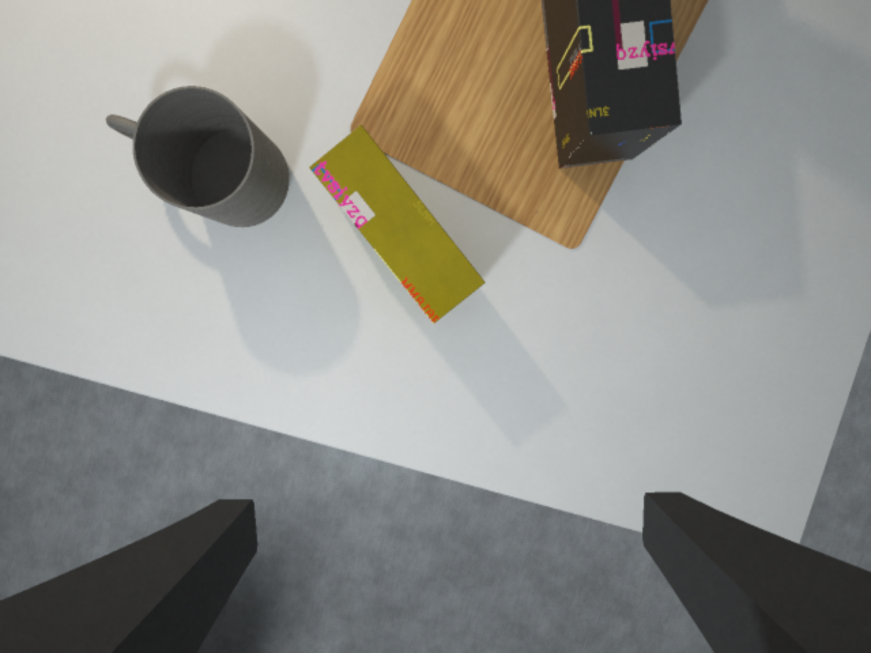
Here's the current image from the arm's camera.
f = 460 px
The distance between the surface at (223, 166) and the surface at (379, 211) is 161 mm.
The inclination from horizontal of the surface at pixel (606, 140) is 90 deg.
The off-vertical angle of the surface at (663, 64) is 90 deg.
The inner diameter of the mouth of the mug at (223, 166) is 82 mm.
